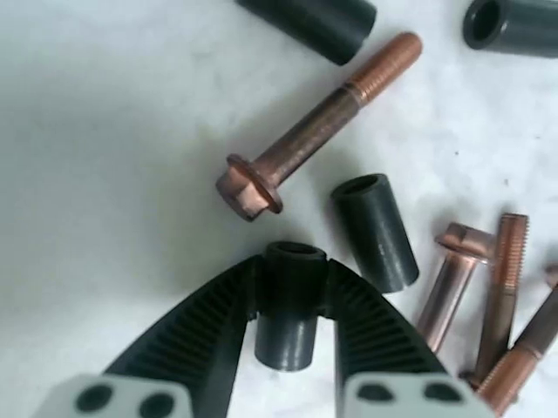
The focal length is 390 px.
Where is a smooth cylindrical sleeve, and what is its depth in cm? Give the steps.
Pixel: (292, 300)
Opposite edges: (281, 370), (298, 243)
Size in the image = √((298 − 281)² + (370 − 243)²) = 128 px
Real size ≈ 4.0 cm
Depth = focal length × real size / size in the image = 390 × 4.0 / 128 = 12.2 cm
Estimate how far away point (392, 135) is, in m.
0.136
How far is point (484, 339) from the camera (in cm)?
15.4
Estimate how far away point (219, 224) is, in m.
0.122
